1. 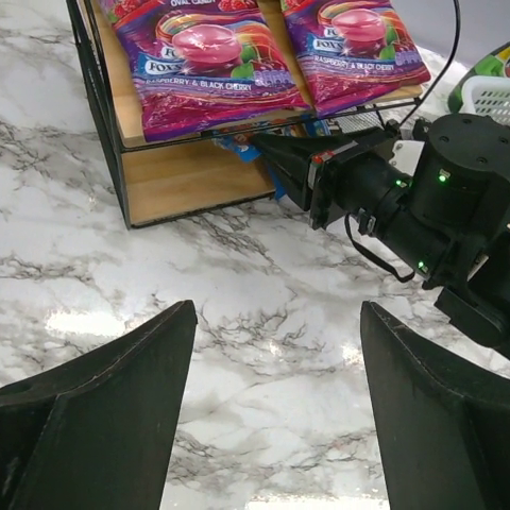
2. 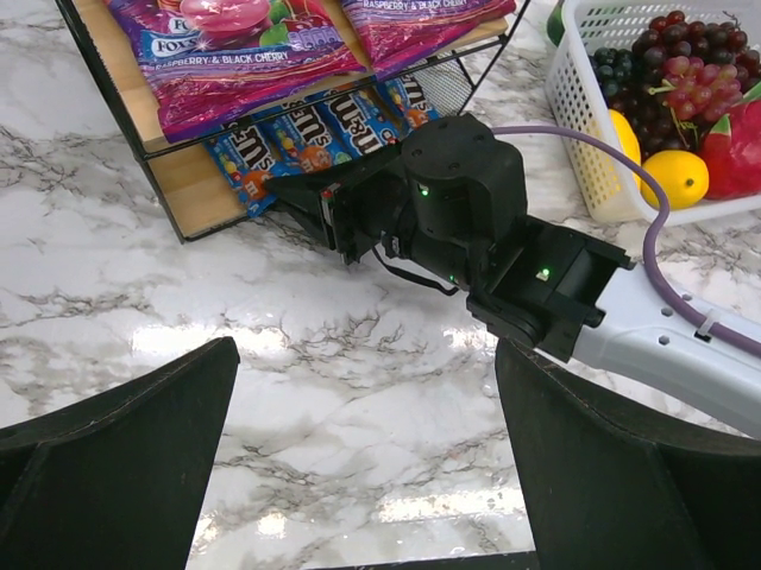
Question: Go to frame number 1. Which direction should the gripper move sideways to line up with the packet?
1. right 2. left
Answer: 1. right

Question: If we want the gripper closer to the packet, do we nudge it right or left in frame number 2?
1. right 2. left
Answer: 2. left

